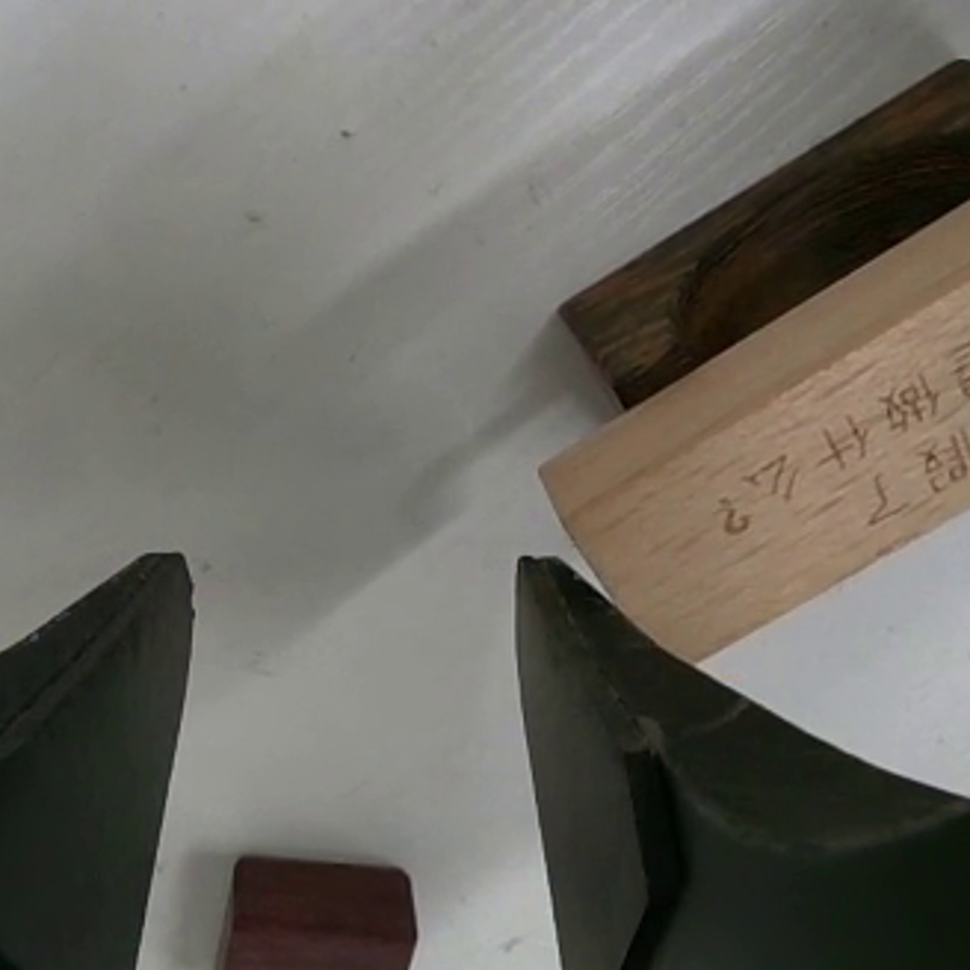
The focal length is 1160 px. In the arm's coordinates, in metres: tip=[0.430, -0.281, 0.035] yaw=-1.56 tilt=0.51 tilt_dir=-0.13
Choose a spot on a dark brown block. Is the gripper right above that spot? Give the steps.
Dark brown block: at (317, 933)
Spot straight below the gripper: (339, 524)
Gap right in the image ≈ -0.005 m
Gap up in the image ≈ -0.066 m
Image right, in the arm's axes = (cos(yaw), sin(yaw)) = (cos(-1.56), sin(-1.56)) = (0.011, -1.000)
Image up, in the arm's axes = (-sin(yaw), cos(yaw)) = (1.000, 0.011)
Move = gap right × image right + gap up × image up = -0.005 × (0.011, -1.000) + (-0.066) × (1.000, 0.011) = (-0.066, 0.004) m
Target = tip + move = (0.430, -0.281) + (-0.066, 0.004) = (0.364, -0.277) m
Distance to move = √((-0.066)² + 0.004²) = 0.066 m
Lined up (within 0.02 m)? 0.066 ≥ 0.02, so no
